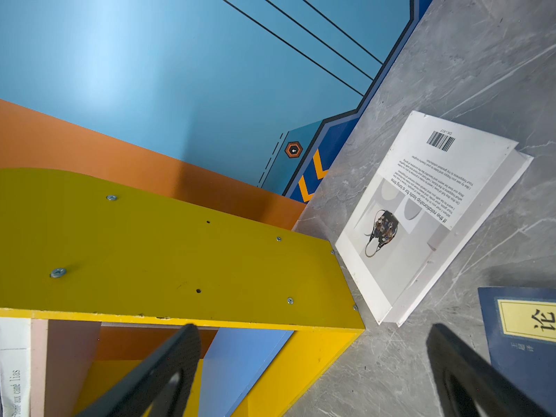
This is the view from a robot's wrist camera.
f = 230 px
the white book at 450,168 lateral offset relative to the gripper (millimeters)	177 to the right
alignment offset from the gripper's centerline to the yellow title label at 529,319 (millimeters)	206 to the right and 102 down
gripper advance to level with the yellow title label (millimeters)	86
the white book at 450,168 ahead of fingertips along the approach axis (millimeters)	216
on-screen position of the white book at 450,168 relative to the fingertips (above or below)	above
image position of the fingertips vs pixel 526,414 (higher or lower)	higher
